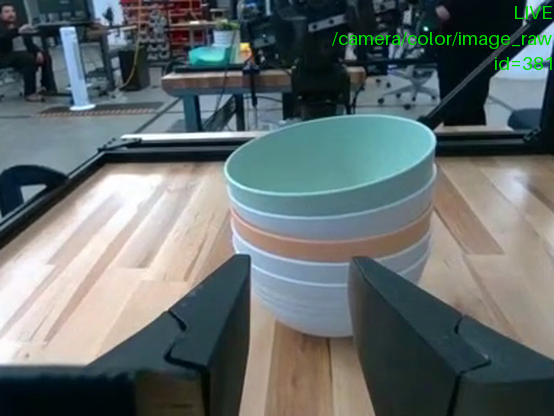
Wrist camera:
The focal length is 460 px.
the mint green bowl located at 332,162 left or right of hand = right
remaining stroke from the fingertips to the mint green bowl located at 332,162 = 29 cm
